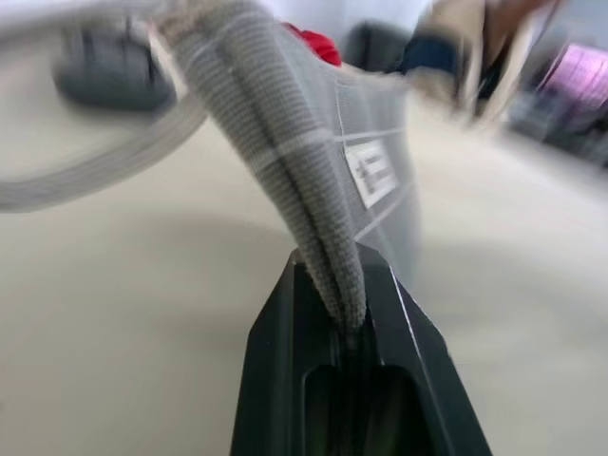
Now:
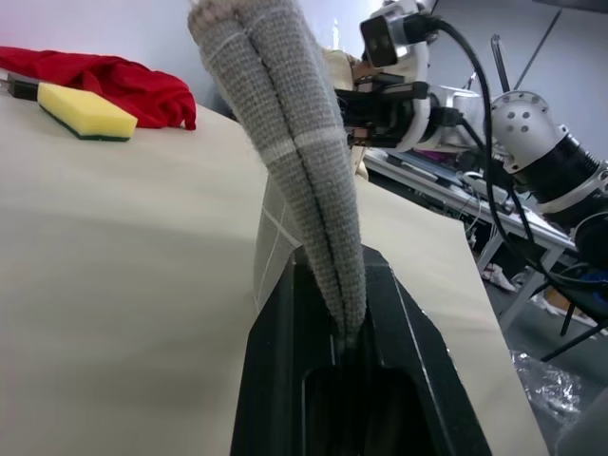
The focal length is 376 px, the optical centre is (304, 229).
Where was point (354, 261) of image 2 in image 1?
on the gripper
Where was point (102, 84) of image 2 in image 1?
hidden
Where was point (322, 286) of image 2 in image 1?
on the gripper
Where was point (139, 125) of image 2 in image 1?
hidden
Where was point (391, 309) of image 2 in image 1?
on the gripper
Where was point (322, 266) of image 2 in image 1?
on the gripper
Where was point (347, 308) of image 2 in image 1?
on the gripper
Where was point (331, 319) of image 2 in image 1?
on the gripper
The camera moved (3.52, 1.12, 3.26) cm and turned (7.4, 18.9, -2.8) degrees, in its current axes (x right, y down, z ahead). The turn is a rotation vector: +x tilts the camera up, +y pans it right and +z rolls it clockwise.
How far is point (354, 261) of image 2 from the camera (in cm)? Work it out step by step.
In image 1: it moves with the camera, so can't triangulate
Depth by eye ~ 6.1 cm
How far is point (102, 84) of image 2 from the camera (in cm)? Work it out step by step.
In image 1: hidden, so can't triangulate
Depth by eye ~ 53.5 cm
